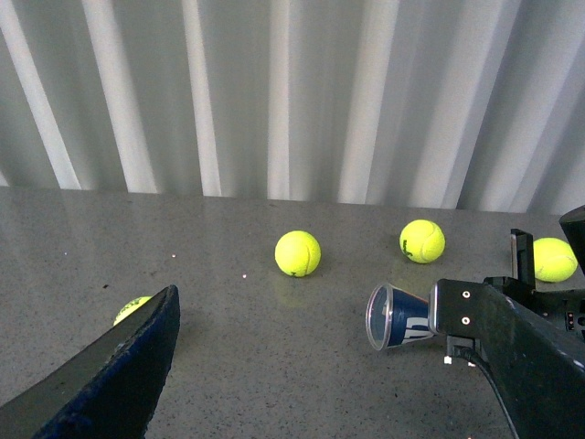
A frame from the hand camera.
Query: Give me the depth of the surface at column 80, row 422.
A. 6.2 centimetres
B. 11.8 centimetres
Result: A. 6.2 centimetres
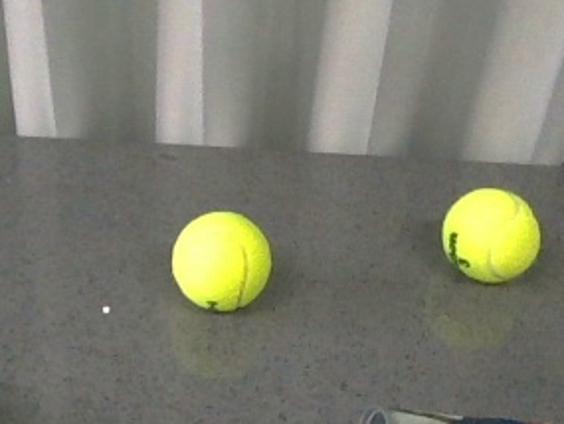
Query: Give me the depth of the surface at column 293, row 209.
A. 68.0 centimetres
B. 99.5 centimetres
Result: A. 68.0 centimetres
